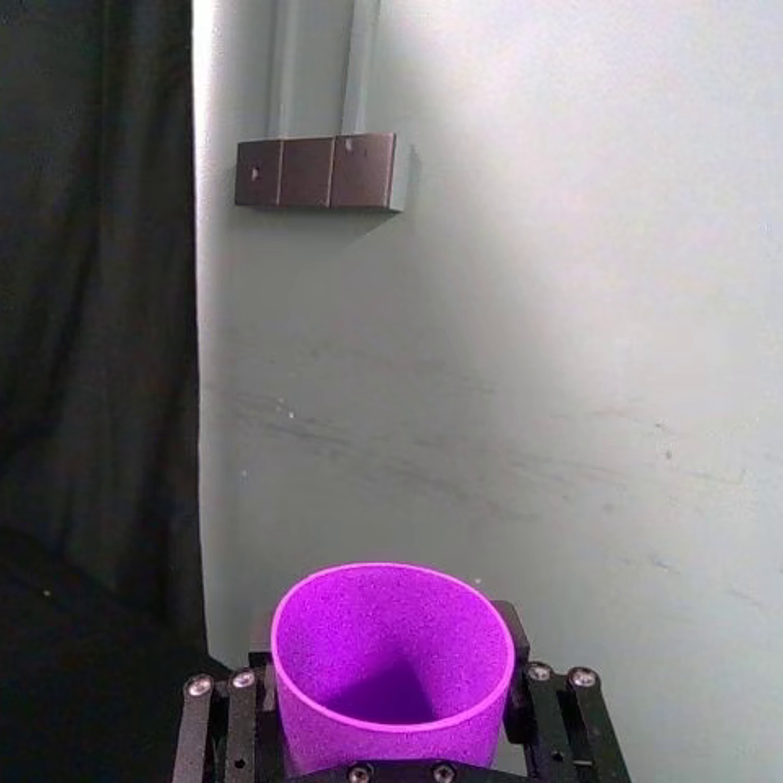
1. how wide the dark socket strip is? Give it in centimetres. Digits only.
9.1
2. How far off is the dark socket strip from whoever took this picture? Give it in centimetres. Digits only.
83.5
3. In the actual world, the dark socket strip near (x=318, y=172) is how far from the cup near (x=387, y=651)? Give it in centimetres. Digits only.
76.1
